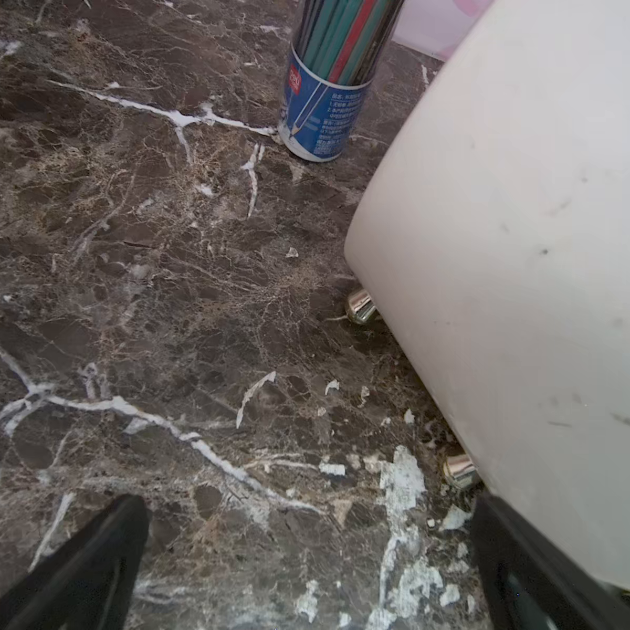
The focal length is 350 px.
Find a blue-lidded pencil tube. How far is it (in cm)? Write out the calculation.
Location: (323, 93)
Opposite edges: (290, 56), (370, 85)
Apparent size = √((370 - 290)² + (85 - 56)²) = 85 px
Physical size ≈ 6.0 cm
Depth = focal length · physical size / apparent size = 350 · 6.0 / 85 = 24.7 cm
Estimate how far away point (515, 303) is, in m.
0.12
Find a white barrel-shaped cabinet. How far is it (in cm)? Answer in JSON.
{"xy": [606, 273], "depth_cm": 9.7}
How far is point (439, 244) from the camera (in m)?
0.13
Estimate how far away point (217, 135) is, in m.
0.30
